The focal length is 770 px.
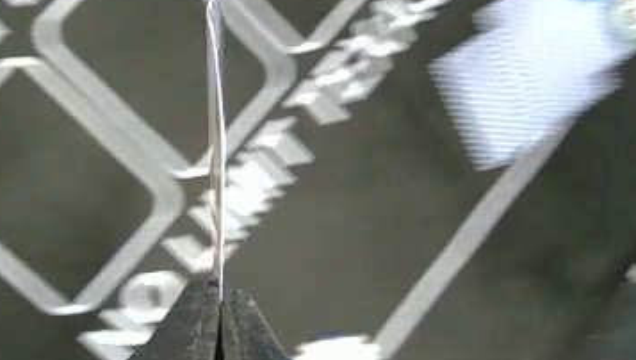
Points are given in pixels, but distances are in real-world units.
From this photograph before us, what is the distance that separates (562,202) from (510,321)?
0.232ft

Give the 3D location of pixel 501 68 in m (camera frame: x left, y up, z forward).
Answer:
(-0.093, 0.057, 0.414)

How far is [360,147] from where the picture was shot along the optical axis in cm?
37.8

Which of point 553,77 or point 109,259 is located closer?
point 109,259

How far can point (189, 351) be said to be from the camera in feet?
0.339

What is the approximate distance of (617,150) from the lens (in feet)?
1.475

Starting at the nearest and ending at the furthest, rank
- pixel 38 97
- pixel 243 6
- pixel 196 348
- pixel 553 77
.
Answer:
pixel 196 348
pixel 38 97
pixel 243 6
pixel 553 77

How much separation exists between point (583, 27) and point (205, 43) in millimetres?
216

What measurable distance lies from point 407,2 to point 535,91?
8.9cm

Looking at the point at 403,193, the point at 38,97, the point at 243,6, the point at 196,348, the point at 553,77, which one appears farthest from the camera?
the point at 553,77

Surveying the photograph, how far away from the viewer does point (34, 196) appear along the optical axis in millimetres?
310

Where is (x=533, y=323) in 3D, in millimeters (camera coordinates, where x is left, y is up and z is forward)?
(-114, -77, 424)

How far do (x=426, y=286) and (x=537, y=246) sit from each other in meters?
0.071

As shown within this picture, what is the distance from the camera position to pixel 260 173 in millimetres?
355

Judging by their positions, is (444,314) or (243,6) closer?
(243,6)

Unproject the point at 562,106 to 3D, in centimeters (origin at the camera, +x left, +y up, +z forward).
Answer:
(-12.9, 3.9, 43.1)

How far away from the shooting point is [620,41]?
1.473 feet

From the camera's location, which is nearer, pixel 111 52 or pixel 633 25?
pixel 111 52

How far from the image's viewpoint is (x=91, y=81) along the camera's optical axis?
0.321 meters

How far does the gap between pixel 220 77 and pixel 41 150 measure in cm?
8.4

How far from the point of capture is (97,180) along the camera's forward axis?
12.66 inches

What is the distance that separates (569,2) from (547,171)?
92mm

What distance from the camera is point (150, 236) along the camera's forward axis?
1.088 feet
